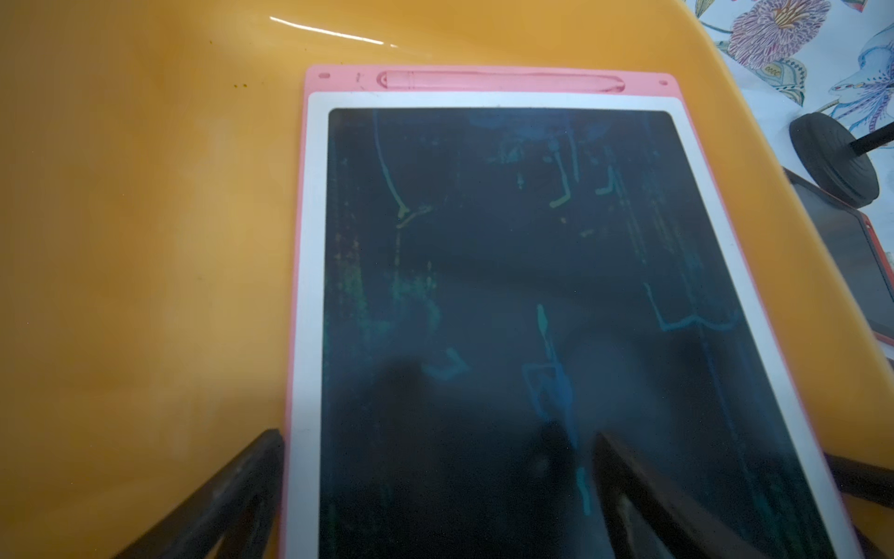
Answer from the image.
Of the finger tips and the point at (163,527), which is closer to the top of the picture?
The finger tips are nearer the top of the picture than the point at (163,527).
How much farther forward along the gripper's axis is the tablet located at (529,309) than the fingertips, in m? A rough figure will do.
Measured along the approach axis, the fingertips are short of the tablet located at (529,309) by 0.03 m.
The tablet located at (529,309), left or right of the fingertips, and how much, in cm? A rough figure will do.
To line the gripper up with the tablet located at (529,309), it needs to move 3 cm to the right.
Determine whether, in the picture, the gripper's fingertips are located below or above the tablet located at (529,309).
In the picture, the gripper's fingertips are below the tablet located at (529,309).
